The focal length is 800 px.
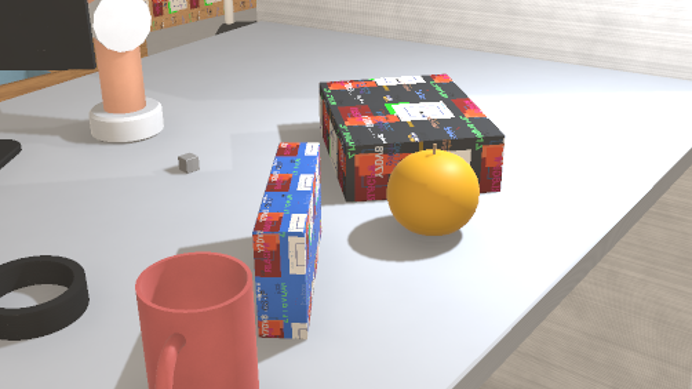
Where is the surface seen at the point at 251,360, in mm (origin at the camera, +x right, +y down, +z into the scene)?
(-60, 105, 504)

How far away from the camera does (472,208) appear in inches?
29.08

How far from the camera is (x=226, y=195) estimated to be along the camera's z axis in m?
0.849

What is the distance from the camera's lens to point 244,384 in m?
0.502

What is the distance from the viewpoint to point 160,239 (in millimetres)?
758

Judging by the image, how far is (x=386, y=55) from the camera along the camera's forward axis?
134.0 cm

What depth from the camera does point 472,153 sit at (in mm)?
830

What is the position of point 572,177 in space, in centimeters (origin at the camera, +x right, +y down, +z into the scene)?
(23.7, -1.8, 88.6)

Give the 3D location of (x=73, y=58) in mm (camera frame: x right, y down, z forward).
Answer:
(-295, -148, 841)

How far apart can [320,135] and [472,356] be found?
470 millimetres

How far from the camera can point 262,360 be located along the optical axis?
23.10 inches

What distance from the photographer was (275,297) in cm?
59.6

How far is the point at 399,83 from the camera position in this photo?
0.989m
